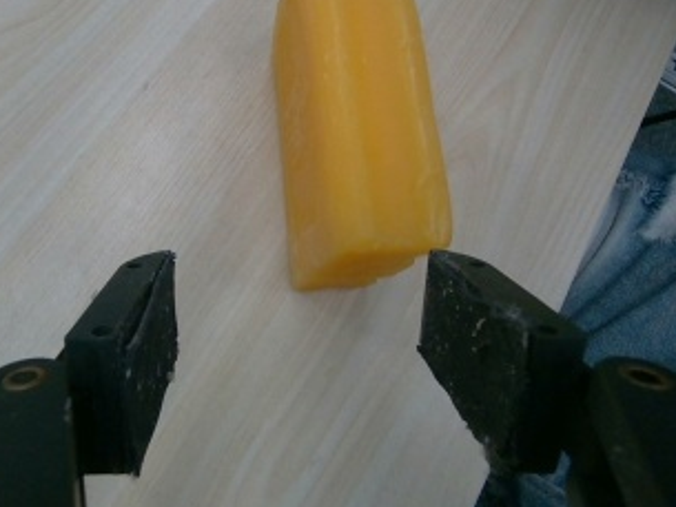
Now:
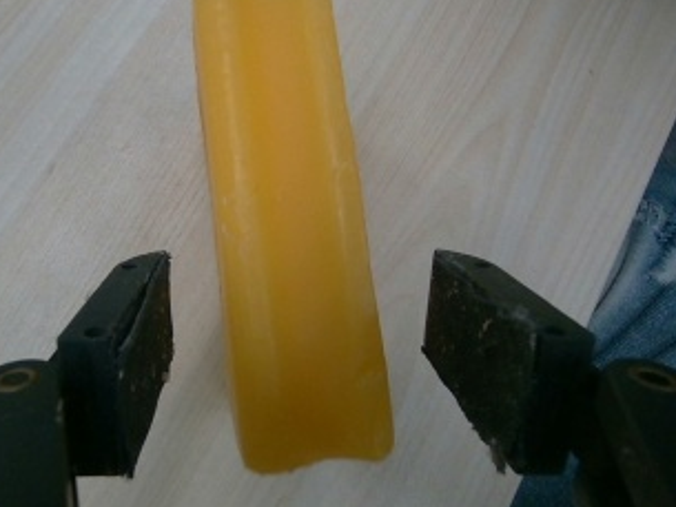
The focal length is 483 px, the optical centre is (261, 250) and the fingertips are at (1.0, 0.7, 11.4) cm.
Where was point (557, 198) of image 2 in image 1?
[559, 144]
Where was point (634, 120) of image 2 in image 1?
[621, 89]
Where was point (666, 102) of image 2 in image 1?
[645, 79]
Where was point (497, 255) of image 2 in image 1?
[510, 186]
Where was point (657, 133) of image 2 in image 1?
[639, 102]
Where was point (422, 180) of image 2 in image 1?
[449, 120]
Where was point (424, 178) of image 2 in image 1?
[450, 118]
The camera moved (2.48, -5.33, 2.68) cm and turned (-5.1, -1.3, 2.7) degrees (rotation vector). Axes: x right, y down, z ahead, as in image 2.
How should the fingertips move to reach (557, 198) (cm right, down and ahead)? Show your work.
In image 1: (559, 144)
Lens distortion: small
With the camera's turn undone = (559, 144) rotated by (5.1, 1.3, -2.7) degrees = (576, 81)
Disparity in y = 81 - 198 = -117 px
Pixels from centre = 81 - 250 = -169 px
Depth = (focal length * move down - pixels from centre * move ahead) / disparity = (483 * (-5.33) - (-169) * 2.68) / (-117) = (-2574.39 - (-452.92)) / (-117) = -2121.47 / (-117) = 18.1 cm
Right of the camera = (x - centre x) * depth / focal length = (557 - 261) * 18.1 / 483 = 11.1 cm
Down from the camera = (y - centre y) * depth / focal length = (198 - 250) * 18.1 / 483 = -1.9 cm
From the fingertips = (right, down, depth) - fingertips = (11.1, -1.9, 18.1) - (1.0, 0.7, 11.4) = (10.1, -2.6, 6.7) cm
If I closed now, would that point be between the fingertips? no
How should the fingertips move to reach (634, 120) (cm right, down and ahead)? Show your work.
In image 1: (621, 89)
Lens distortion: small
With the camera's turn undone = (621, 89) rotated by (5.1, 1.3, -2.7) degrees = (643, 18)
Disparity in y = 18 - 120 = -102 px
Pixels from centre = 18 - 250 = -232 px
Depth = (focal length * move down - pixels from centre * move ahead) / disparity = (483 * (-5.33) - (-232) * 2.68) / (-102) = (-2574.39 - (-621.76)) / (-102) = -1952.63 / (-102) = 19.1 cm
Right of the camera ≈ 14.9 cm
Down from the camera ≈ -5.2 cm
From the fingertips = (right, down, depth) - fingertips = (14.9, -5.2, 19.1) - (1.0, 0.7, 11.4) = (13.9, -5.9, 7.7) cm
If I closed now, would that point be between the fingertips? no
